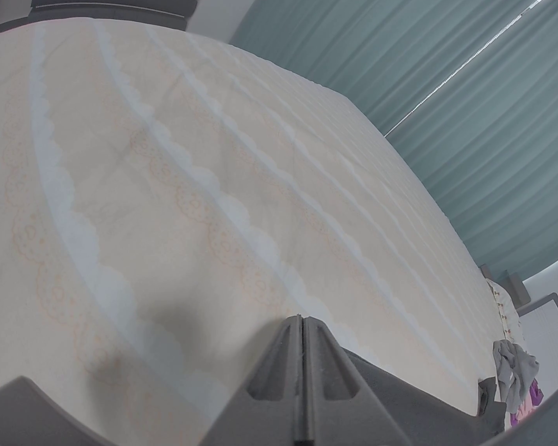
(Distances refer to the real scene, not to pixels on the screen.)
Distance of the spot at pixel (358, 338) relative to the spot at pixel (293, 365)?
The spot at pixel (358, 338) lies at a distance from the spot at pixel (293, 365) of about 9.1 centimeters.
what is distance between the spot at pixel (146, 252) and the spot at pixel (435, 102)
Straight-line distance, the spot at pixel (146, 252) to the spot at pixel (435, 102): 155.5 centimeters.
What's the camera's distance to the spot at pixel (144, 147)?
From the lens, the spot at pixel (144, 147) is about 11.7 centimeters away.
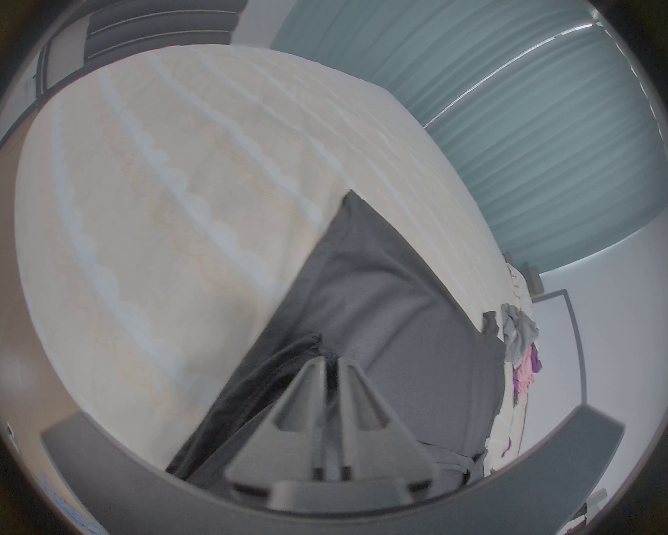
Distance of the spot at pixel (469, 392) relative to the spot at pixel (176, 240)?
The spot at pixel (469, 392) lies at a distance from the spot at pixel (176, 240) of about 41.9 centimeters.
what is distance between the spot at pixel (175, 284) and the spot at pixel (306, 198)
Straight-line distance, the spot at pixel (175, 284) to the spot at pixel (306, 198): 12.6 centimeters.
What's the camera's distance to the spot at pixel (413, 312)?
From the lens, the spot at pixel (413, 312) is about 19.2 centimeters away.
